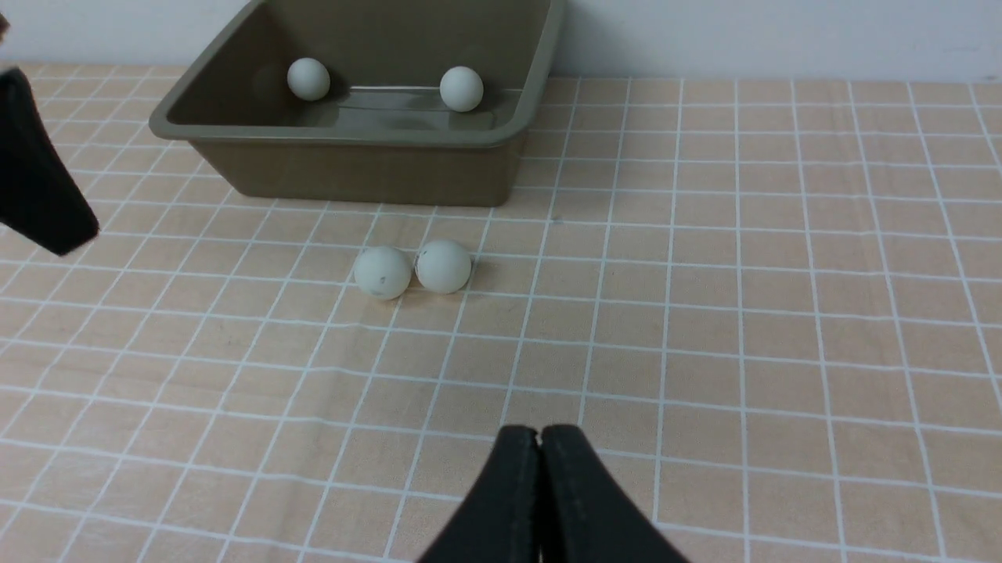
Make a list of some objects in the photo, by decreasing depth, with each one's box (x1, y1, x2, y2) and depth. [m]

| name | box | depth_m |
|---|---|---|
| white ball | [287, 58, 331, 102] | 0.679 |
| white ball | [440, 66, 484, 112] | 0.649 |
| brown open box | [150, 0, 566, 206] | 0.525 |
| white ball | [353, 246, 412, 300] | 0.500 |
| white ball | [416, 240, 472, 294] | 0.496 |

